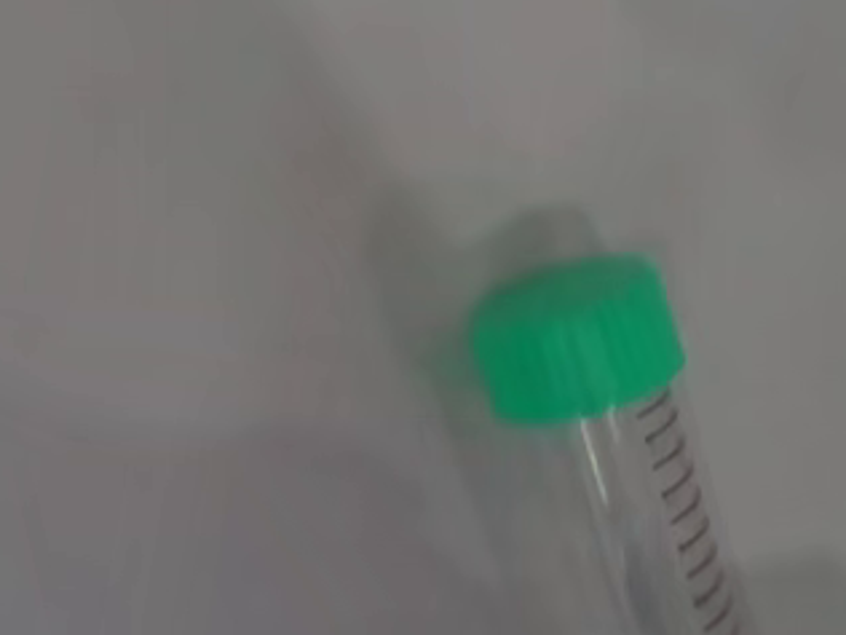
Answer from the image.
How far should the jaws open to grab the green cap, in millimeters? 19
